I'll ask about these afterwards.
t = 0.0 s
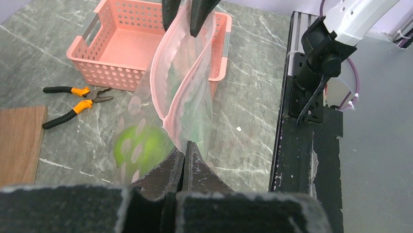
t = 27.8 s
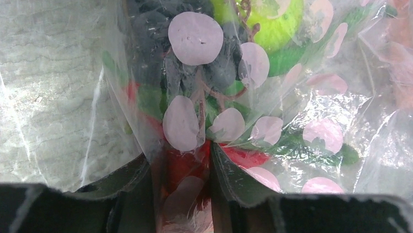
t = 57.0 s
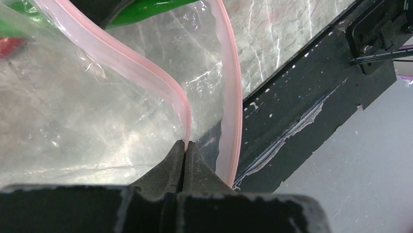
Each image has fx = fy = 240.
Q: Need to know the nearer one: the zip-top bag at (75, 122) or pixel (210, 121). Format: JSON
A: {"answer": "zip-top bag at (75, 122)"}
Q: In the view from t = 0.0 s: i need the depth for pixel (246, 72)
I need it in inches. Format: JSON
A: {"answer_in": 22.0}
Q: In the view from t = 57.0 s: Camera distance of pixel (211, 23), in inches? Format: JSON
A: {"answer_in": 8.7}
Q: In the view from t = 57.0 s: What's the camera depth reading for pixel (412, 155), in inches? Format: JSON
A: {"answer_in": 15.6}
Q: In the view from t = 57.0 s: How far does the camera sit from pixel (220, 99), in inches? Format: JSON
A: {"answer_in": 9.6}
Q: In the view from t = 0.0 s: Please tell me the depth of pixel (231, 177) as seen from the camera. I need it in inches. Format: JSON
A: {"answer_in": 16.4}
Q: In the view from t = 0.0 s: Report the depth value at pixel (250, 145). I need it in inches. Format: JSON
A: {"answer_in": 17.9}
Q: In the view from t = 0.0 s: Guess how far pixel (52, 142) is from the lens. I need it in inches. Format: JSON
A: {"answer_in": 16.4}
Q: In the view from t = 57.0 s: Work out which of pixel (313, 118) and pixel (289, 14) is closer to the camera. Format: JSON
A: {"answer": "pixel (289, 14)"}
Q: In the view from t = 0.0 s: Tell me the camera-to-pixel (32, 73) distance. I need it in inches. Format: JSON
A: {"answer_in": 19.6}
